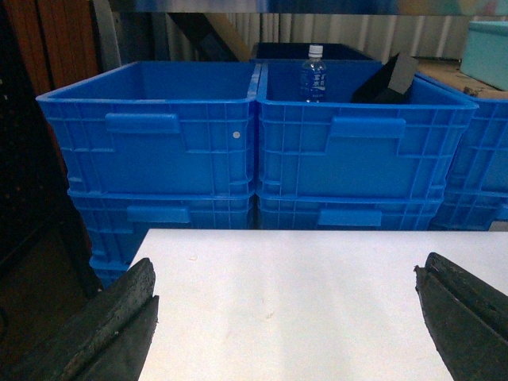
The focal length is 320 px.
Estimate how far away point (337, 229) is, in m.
0.56
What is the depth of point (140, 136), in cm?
46.9
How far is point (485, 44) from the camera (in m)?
0.62
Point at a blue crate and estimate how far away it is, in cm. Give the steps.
Position in the image: (144, 127)
Edge pixels: (52, 126), (256, 129)
Size in the image = √((256 - 52)² + (129 - 126)²) = 204 px
Physical size ≈ 30.2 cm
Distance from the camera = focal length · physical size / size in the image = 320 · 30.2 / 204 = 47.4 cm
